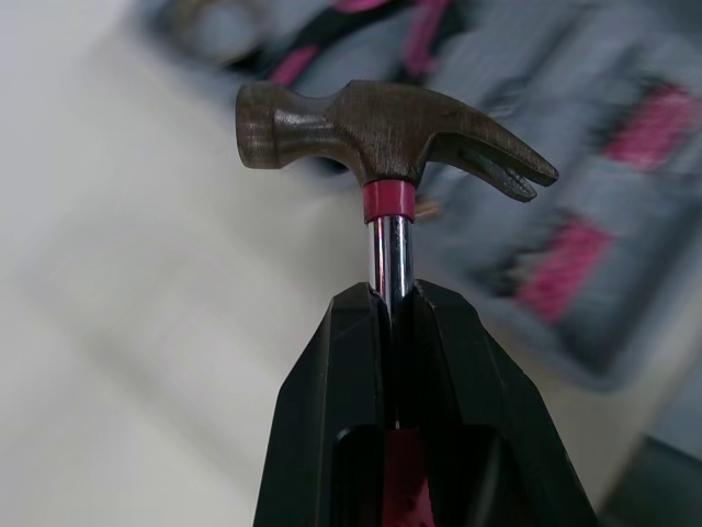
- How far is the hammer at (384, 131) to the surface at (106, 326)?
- 13.8 cm
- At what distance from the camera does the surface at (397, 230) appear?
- 9.9 cm
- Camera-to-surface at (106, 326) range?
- 17.0 cm
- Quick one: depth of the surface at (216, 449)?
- 16.8 cm
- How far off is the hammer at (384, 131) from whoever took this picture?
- 10.0 cm
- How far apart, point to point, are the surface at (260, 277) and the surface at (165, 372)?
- 5.3 cm
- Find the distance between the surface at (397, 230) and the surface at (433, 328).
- 3.1 cm
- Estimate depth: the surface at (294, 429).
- 6.1 cm
